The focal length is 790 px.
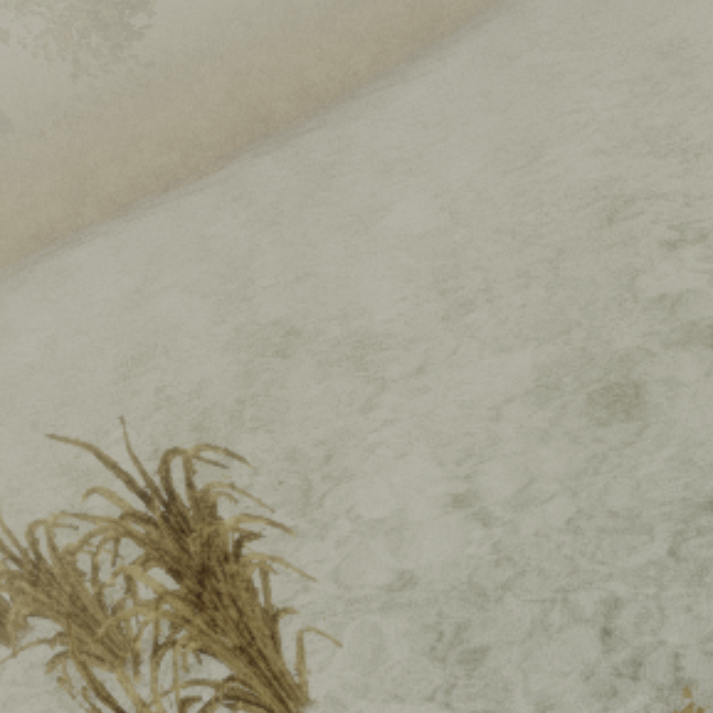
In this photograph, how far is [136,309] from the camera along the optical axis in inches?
421

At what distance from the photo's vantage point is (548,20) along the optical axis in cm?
1512

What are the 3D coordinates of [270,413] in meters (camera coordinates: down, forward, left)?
(0.56, 7.25, 0.71)

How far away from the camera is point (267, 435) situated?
6.95 meters

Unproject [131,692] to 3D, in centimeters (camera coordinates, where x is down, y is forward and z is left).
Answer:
(138, 320, 90)

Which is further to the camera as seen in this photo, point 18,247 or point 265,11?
point 265,11

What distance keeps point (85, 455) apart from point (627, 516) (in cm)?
542

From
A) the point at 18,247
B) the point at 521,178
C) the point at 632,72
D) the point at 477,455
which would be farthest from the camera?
the point at 18,247

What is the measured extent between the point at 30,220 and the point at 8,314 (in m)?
2.68

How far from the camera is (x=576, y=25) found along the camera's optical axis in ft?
46.6

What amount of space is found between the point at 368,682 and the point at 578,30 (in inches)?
495

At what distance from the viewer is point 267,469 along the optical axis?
21.3 ft

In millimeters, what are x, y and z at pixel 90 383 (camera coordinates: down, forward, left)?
(401, 9331, 2815)

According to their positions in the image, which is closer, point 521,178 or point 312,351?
point 312,351

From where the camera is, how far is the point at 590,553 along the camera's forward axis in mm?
4342

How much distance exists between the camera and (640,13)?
1348 cm

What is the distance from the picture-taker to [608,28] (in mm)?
13403

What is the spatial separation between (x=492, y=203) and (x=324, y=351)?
9.45 feet

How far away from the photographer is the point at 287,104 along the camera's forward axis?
1537cm

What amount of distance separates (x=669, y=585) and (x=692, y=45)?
31.6 ft

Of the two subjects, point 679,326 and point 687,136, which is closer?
point 679,326

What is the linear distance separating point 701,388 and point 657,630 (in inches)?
81.1

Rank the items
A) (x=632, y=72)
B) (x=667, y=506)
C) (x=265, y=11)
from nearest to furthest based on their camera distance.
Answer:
1. (x=667, y=506)
2. (x=632, y=72)
3. (x=265, y=11)
